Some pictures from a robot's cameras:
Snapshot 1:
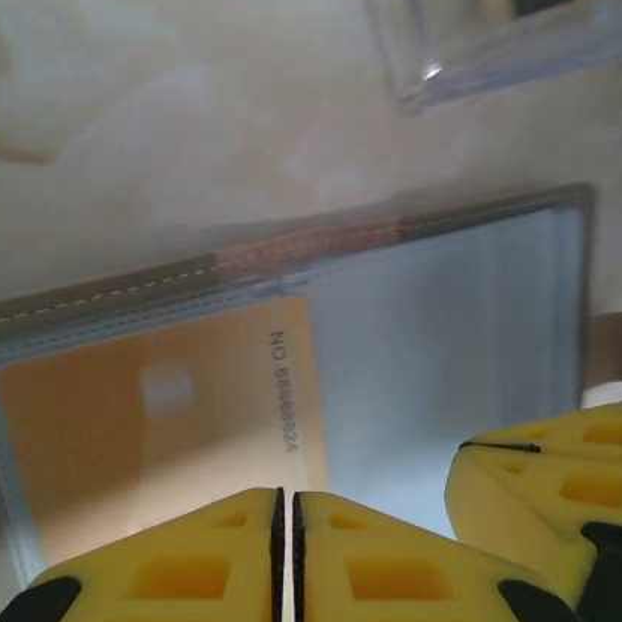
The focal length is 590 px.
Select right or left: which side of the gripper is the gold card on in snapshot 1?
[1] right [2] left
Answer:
2
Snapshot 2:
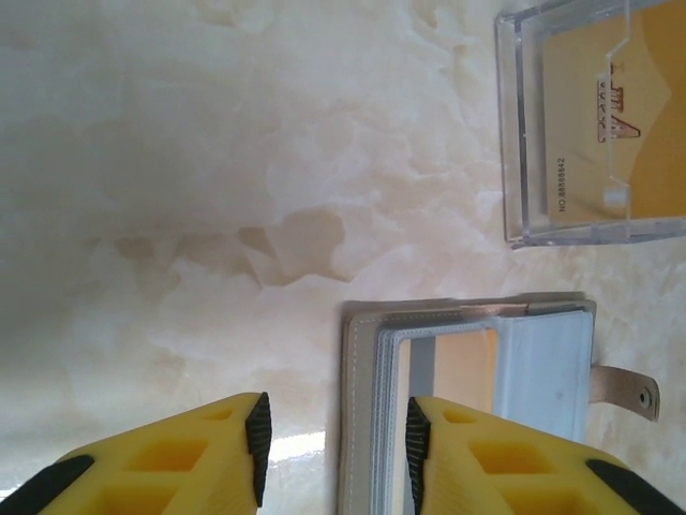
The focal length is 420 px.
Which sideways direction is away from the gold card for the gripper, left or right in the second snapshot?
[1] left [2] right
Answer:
1
